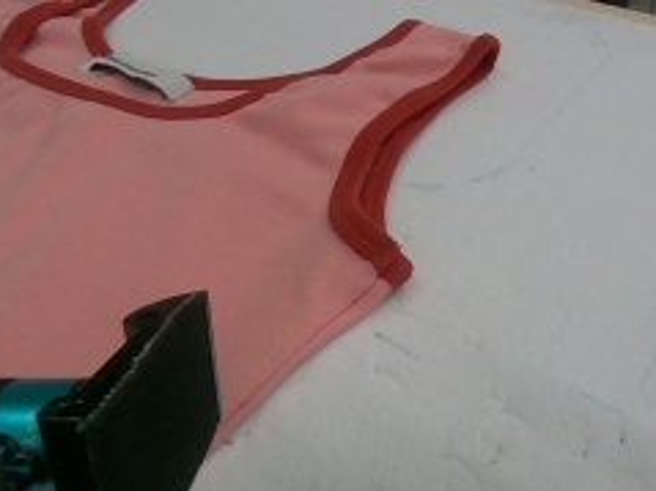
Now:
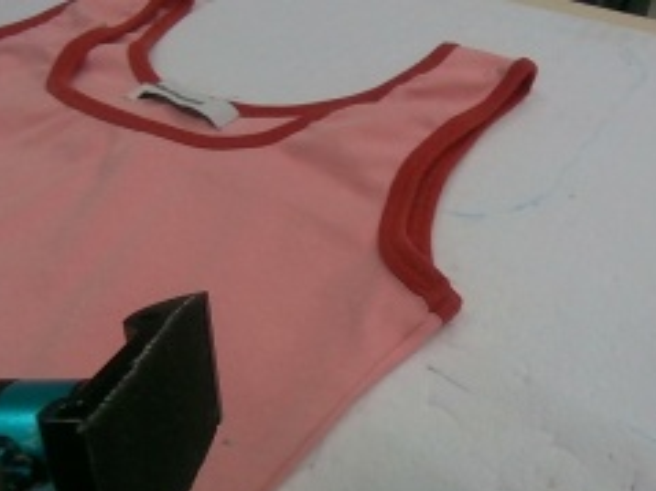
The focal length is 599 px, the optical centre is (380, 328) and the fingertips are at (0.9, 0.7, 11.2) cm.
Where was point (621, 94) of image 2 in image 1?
[585, 73]
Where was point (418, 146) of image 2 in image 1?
[375, 118]
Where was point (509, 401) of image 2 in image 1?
[458, 368]
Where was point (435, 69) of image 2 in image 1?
[396, 45]
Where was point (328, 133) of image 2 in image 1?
[283, 104]
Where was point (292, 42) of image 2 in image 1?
[252, 19]
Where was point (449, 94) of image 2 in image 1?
[409, 68]
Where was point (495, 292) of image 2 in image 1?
[449, 260]
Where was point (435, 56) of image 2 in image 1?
[397, 32]
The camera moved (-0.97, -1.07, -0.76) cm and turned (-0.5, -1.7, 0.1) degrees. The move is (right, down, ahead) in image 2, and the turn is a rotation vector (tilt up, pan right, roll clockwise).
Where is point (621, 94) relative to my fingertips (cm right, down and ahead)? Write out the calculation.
In image 1: (585, 73)
Lens distortion: small
Corrected for the turn = (585, 73) rotated by (0.5, 1.7, -0.1) degrees = (605, 64)
Shift in y = 64 - 94 = -30 px
Pixels from centre = 64 - 328 = -264 px
Depth = (focal length * move down - pixels from centre * move ahead) / shift = (599 * (-1.07) - (-264) * (-0.76)) / (-30) = (-640.93 - 200.64) / (-30) = -841.57 / (-30) = 28.1 cm
Right of the camera ~ 11.4 cm
Down from the camera ~ -11.1 cm
From the fingertips = (right, down, depth) - fingertips = (11.4, -11.1, 28.1) - (0.9, 0.7, 11.2) = (10.5, -11.8, 16.9) cm
Would the fingertips close on that exact spot? no
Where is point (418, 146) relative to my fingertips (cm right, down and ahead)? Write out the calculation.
In image 1: (375, 118)
Lens distortion: small
Corrected for the turn = (375, 118) rotated by (0.5, 1.7, -0.1) degrees = (392, 112)
Shift in y = 112 - 146 = -34 px
Pixels from centre = 112 - 328 = -216 px
Depth = (focal length * move down - pixels from centre * move ahead) / shift = (599 * (-1.07) - (-216) * (-0.76)) / (-34) = (-640.93 - 164.16) / (-34) = -805.09 / (-34) = 23.7 cm
Right of the camera = (x - centre x) * depth / focal length = (418 - 380) * 23.7 / 599 = 1.5 cm
Down from the camera = (y - centre y) * depth / focal length = (146 - 328) * 23.7 / 599 = -7.2 cm
From the fingertips = (right, down, depth) - fingertips = (1.5, -7.2, 23.7) - (0.9, 0.7, 11.2) = (0.6, -7.9, 12.5) cm
Would the fingertips close on that exact spot? no
